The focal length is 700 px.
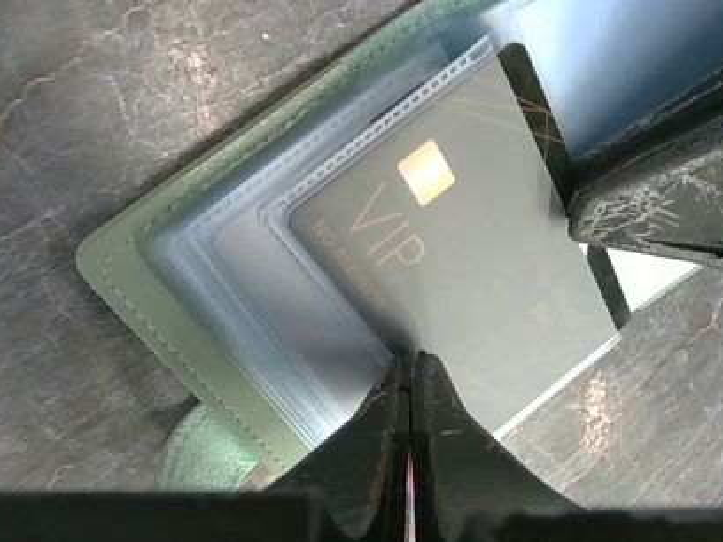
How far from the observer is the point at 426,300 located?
14.3 cm

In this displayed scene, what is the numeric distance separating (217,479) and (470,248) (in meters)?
0.072

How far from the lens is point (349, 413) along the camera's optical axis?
5.80 inches

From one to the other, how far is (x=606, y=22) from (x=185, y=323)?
0.337 ft

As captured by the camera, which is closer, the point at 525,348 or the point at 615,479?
the point at 525,348

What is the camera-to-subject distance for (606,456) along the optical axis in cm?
22.3

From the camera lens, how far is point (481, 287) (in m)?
0.148

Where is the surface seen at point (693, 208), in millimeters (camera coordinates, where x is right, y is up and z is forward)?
(67, 13, 134)

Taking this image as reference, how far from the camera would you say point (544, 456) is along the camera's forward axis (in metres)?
0.205

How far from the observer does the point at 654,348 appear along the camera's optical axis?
21.4cm

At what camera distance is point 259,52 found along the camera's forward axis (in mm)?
123

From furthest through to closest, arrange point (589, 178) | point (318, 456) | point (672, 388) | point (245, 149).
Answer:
point (672, 388) > point (589, 178) > point (245, 149) > point (318, 456)

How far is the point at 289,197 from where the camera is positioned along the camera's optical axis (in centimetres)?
12.3

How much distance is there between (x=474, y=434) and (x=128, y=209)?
0.068m

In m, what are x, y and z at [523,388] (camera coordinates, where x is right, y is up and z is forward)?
(0.039, -0.029, 0.165)

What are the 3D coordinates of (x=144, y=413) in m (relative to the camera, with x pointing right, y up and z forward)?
(-0.042, -0.028, 0.137)

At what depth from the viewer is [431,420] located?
0.105 metres

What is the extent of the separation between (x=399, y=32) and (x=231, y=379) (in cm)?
7.3

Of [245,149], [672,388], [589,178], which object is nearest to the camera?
[245,149]

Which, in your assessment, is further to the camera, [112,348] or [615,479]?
[615,479]

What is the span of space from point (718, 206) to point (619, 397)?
0.097m

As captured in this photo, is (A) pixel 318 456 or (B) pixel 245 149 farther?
(B) pixel 245 149
